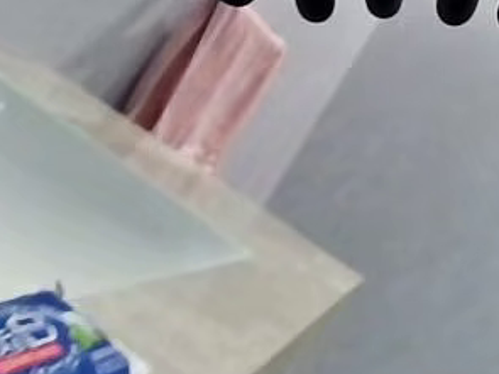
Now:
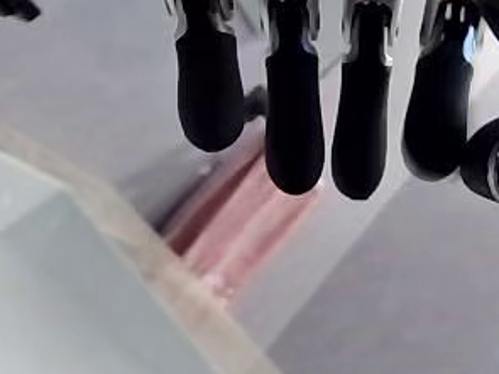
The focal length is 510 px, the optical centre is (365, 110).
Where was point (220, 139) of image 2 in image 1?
moved
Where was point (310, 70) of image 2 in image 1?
moved
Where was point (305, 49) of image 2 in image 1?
moved
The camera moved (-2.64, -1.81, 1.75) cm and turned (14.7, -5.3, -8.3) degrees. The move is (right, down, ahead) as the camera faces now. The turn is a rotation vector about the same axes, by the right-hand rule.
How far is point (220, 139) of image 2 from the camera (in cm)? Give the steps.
Same point in image 1: it moved, so can't triangulate
Depth ≈ 15.4 cm
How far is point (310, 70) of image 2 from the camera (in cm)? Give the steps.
Same point in image 1: it moved, so can't triangulate
Depth ≈ 15.5 cm
